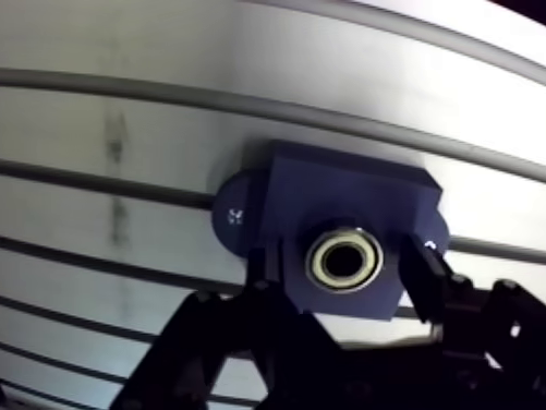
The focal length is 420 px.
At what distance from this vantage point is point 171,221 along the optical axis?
20.6 cm

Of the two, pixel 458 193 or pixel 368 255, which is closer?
pixel 368 255

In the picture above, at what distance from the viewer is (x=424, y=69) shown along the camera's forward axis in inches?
6.70

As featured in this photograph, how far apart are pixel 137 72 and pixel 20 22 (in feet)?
0.224

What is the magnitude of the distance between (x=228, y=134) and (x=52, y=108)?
0.288 ft

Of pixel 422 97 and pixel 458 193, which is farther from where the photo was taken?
pixel 458 193

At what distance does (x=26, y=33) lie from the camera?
0.529 ft

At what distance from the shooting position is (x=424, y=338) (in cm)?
24.3

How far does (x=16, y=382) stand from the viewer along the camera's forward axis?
0.272 metres

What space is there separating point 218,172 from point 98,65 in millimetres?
76

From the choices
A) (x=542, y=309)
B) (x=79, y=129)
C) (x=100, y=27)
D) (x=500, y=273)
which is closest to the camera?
(x=542, y=309)

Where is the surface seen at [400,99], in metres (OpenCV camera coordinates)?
(0.057, -0.047, 0.177)

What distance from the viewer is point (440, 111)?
0.586ft

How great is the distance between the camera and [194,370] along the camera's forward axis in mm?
103

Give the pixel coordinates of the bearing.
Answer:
[344, 258]

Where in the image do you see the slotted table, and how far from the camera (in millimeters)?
(83, 164), 191 millimeters

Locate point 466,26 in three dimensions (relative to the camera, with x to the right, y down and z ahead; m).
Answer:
(0.087, -0.080, 0.161)

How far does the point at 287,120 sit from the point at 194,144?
0.043 metres

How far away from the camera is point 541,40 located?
0.527ft

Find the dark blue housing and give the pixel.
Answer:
(355,202)
